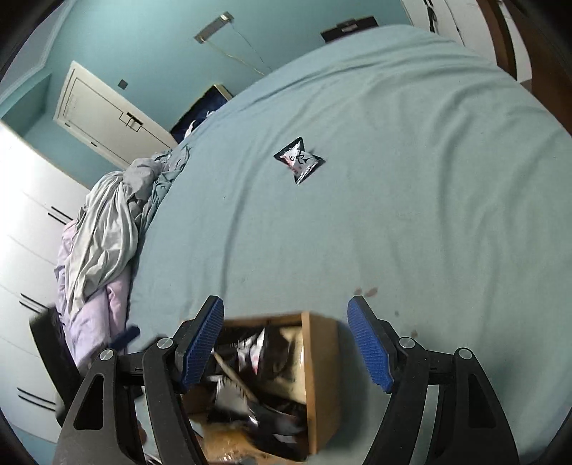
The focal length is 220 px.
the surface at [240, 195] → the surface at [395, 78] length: 0.403 metres
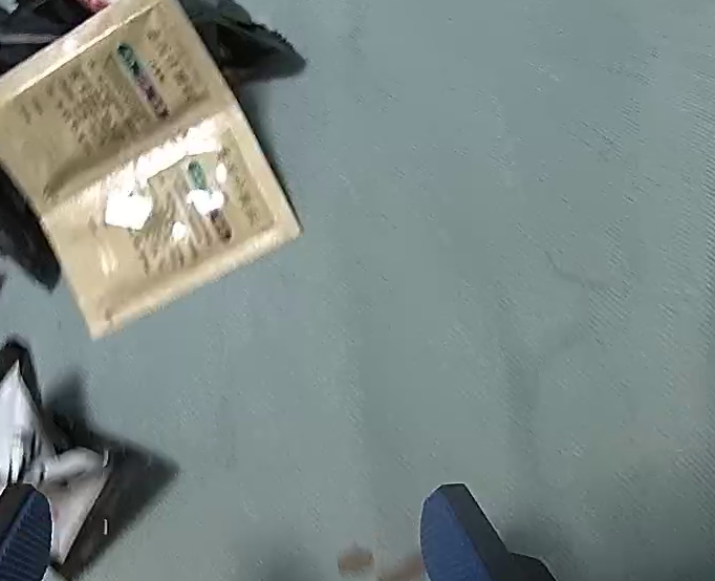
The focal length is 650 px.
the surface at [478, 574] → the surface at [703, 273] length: 0.117 metres
